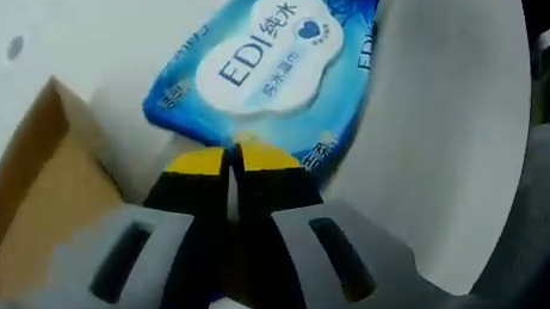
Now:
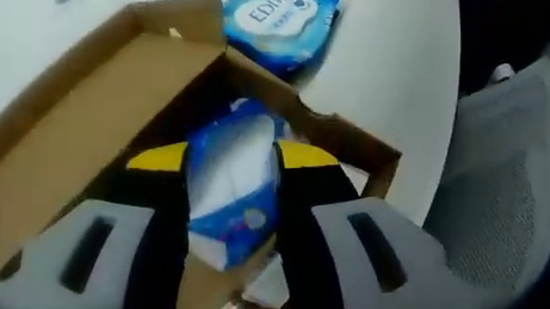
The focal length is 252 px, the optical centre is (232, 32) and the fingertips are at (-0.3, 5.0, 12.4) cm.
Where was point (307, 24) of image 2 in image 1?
[325, 74]
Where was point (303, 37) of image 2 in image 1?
[320, 105]
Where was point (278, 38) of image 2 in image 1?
[273, 118]
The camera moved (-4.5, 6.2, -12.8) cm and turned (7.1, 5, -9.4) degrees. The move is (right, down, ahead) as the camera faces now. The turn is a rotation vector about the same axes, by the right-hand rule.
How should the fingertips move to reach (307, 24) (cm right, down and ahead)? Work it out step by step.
Same point in image 1: (325, 74)
Lens distortion: small
With the camera's turn undone = (325, 74) rotated by (-7.1, -5, 9.4) degrees = (293, 118)
Parallax in y = 118 - 24 = 94 px
Pixels from centre = 118 - 32 = 86 px
Depth = (focal length * move down - pixels from centre * move ahead) / parallax = (252 * 6.2 - 86 * (-12.8)) / 94 = (1562.4 - (-1100.8)) / 94 = 2663.2 / 94 = 28.3 cm
Right of the camera: about 8.6 cm
Down from the camera: about -0.9 cm
From the fingertips = (right, down, depth) - fingertips = (8.6, -0.9, 28.3) - (-0.3, 5.0, 12.4) = (8.9, -5.9, 15.9) cm
Between the fingers? no
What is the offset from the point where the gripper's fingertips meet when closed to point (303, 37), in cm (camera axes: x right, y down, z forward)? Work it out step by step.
Same point in image 1: (320, 105)
Lens distortion: small
With the camera's turn undone = (320, 105) rotated by (-7.1, -5, 9.4) degrees = (284, 150)
Parallax in y = 150 - 37 = 113 px
Pixels from centre = 150 - 32 = 118 px
Depth = (focal length * move down - pixels from centre * move ahead) / parallax = (252 * 6.2 - 118 * (-12.8)) / 113 = (1562.4 - (-1510.4)) / 113 = 3072.8 / 113 = 27.2 cm
Right of the camera = (x - centre x) * depth / focal length = (303 - 232) * 27.2 / 252 = 7.7 cm
Down from the camera = (y - centre y) * depth / focal length = (37 - 32) * 27.2 / 252 = 0.5 cm
From the fingertips = (right, down, depth) - fingertips = (7.7, 0.5, 27.2) - (-0.3, 5.0, 12.4) = (8.0, -4.5, 14.8) cm
Between the fingers? no
